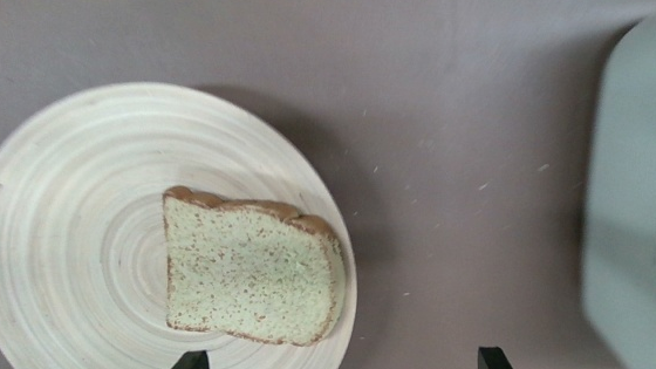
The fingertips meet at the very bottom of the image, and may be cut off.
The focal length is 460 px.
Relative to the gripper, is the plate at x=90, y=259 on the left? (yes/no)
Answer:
Yes
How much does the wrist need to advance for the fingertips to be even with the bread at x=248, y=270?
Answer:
Approximately 0.192 m
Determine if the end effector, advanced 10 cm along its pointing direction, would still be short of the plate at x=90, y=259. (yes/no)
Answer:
Yes
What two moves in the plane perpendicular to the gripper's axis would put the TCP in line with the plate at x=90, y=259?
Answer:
0.226 m to the left, then 0.022 m down
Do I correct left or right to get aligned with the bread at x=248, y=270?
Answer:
Left
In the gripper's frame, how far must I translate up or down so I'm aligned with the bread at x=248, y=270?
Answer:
0.024 m down
